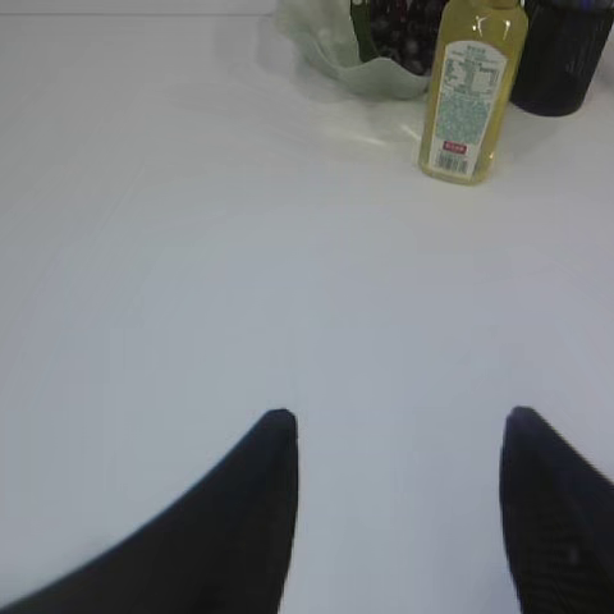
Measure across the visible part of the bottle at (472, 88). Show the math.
True size ≈ 5.8 cm
Edges: (432, 81), (509, 96)
Size in pixels = √((509 - 432)² + (96 - 81)²) = 78 px
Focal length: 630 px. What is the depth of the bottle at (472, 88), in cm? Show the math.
Depth = focal length · true size / size in pixels = 630 · 5.8 / 78 = 46.8 cm
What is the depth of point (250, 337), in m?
0.412
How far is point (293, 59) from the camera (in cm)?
62.0
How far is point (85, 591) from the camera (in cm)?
6.5
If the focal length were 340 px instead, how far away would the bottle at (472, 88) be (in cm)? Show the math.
Depth = focal length · true size / size in pixels = 340 · 5.8 / 78 = 25.3 cm
